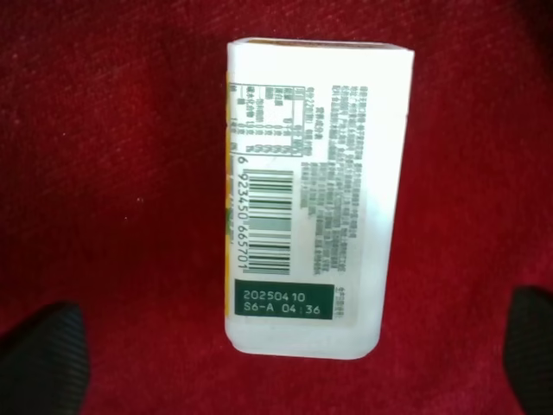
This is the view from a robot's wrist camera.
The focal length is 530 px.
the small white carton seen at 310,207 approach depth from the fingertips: 13 mm
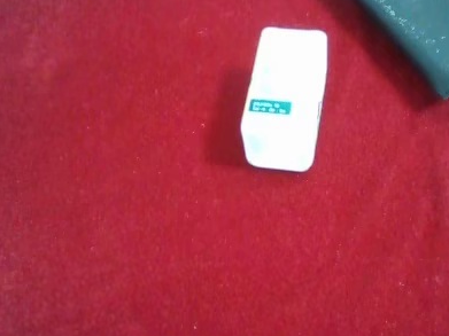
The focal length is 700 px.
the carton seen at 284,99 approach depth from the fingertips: 284 mm
